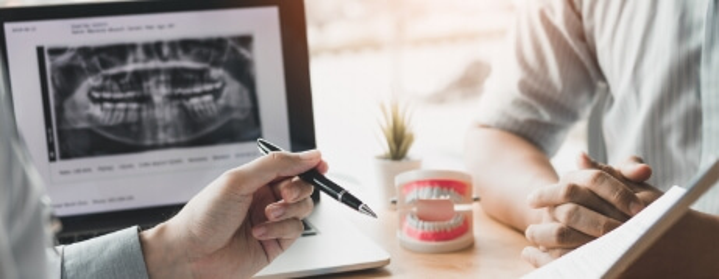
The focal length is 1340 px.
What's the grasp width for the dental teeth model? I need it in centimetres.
The dental teeth model is approximately 7 centimetres in width.
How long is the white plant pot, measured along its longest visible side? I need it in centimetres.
Physically, the white plant pot is about 6 centimetres in length.
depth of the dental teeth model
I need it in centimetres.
The z-distance from the camera to the dental teeth model is 124 centimetres.
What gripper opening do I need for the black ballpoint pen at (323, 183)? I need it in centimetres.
Side to side, the width of the black ballpoint pen at (323, 183) is about 1 centimetre.
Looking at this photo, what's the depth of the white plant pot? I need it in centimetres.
The estimated depth of the white plant pot from the camera is 137 centimetres.
